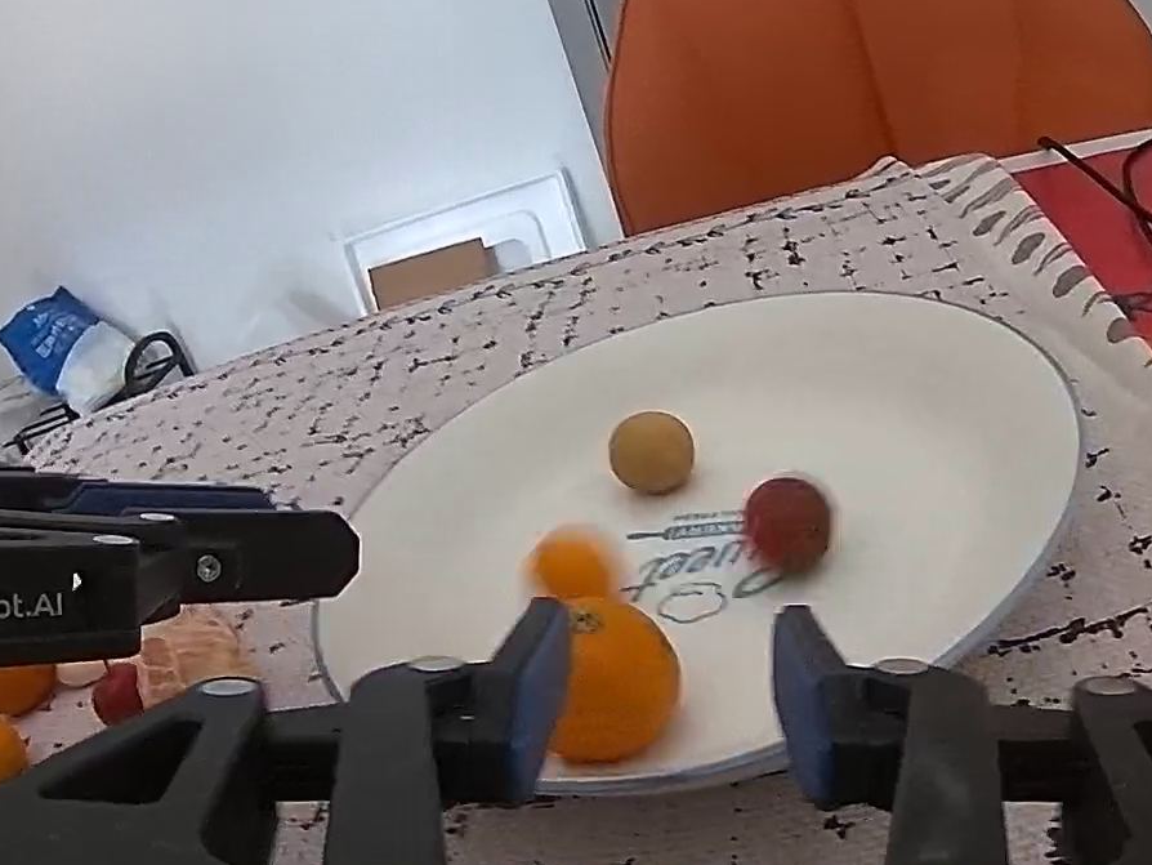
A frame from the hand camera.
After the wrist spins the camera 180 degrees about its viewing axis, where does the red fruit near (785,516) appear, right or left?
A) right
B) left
B
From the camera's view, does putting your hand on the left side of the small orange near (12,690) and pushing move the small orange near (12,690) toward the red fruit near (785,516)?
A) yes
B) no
A
